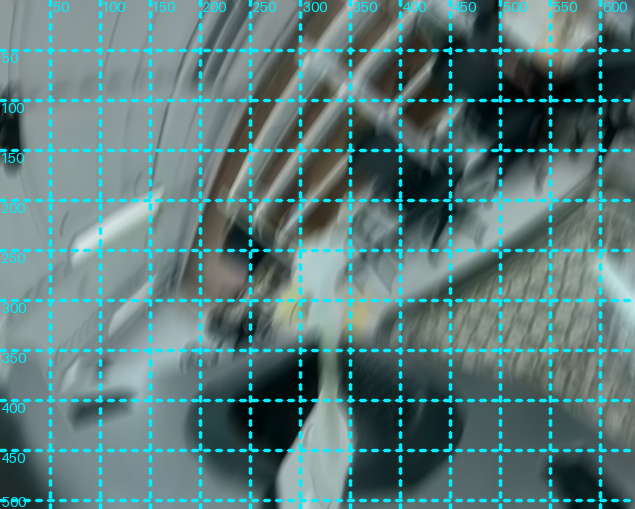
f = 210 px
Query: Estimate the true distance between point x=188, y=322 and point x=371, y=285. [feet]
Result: ~17 feet.
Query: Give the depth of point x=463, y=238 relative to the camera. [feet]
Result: ~4 feet.
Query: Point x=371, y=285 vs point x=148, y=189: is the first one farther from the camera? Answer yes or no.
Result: No.
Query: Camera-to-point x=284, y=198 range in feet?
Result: ~10 feet.
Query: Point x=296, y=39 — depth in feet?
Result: ~6 feet.
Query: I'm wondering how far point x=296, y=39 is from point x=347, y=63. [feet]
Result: ~2 feet.
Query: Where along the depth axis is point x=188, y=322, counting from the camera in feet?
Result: ~17 feet.
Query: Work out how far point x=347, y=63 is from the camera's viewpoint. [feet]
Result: ~6 feet.
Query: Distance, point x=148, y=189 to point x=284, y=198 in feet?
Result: ~6 feet.
